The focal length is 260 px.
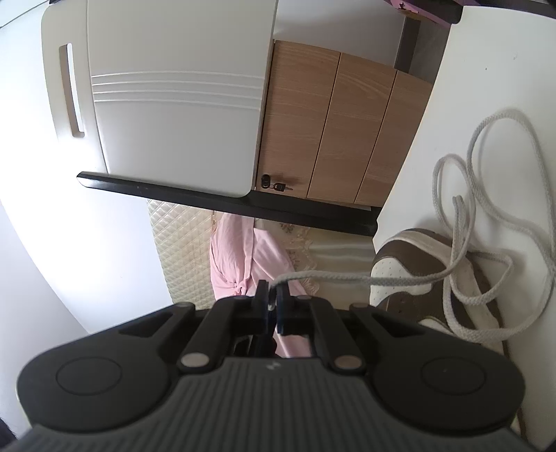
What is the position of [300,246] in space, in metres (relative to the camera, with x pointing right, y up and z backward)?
(0.082, -0.062, -0.742)

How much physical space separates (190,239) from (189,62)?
1084 mm

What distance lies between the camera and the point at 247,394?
0.152ft

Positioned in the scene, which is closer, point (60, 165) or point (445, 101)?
point (445, 101)

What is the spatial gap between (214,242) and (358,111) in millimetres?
590

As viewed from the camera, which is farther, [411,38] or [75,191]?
[75,191]

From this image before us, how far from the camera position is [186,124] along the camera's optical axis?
0.28 meters

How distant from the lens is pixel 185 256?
133.0 centimetres

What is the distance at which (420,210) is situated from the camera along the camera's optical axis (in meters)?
0.25

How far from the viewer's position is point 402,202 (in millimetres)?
287

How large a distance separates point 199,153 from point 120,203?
1206 millimetres

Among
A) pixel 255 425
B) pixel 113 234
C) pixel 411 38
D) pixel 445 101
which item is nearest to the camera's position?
pixel 255 425

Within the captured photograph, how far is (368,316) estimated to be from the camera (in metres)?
0.08

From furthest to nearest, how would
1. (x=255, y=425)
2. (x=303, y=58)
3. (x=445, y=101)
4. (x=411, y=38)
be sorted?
1. (x=411, y=38)
2. (x=303, y=58)
3. (x=445, y=101)
4. (x=255, y=425)

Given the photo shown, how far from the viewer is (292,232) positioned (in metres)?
0.78

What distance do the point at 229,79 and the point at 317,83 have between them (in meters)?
0.34

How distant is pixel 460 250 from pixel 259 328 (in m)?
0.16

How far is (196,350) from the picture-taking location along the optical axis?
0.198 ft

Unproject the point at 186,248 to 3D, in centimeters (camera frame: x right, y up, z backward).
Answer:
(-44.0, -12.1, -128.5)

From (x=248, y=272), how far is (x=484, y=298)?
62.2cm

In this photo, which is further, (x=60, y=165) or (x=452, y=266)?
(x=60, y=165)

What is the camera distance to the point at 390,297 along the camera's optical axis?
0.601 feet

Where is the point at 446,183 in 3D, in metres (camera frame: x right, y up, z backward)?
(0.167, 0.039, -0.205)
